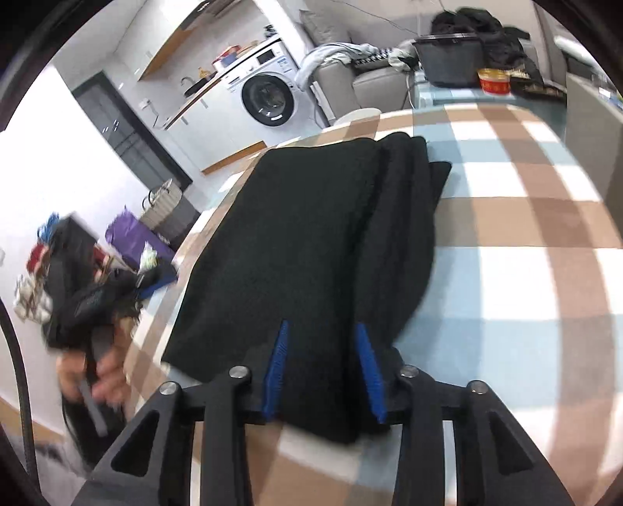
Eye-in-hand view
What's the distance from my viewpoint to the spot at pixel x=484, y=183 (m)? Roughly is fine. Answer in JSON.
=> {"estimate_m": 0.19}
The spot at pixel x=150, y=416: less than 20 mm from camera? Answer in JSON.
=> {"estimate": false}
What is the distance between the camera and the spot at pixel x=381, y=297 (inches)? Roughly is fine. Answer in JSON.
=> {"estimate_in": 6}
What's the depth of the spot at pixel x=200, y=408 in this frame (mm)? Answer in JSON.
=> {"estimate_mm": 62}
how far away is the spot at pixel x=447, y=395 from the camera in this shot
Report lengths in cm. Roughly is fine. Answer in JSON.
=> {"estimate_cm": 7}
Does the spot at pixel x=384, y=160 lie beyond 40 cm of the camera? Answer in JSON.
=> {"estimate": false}
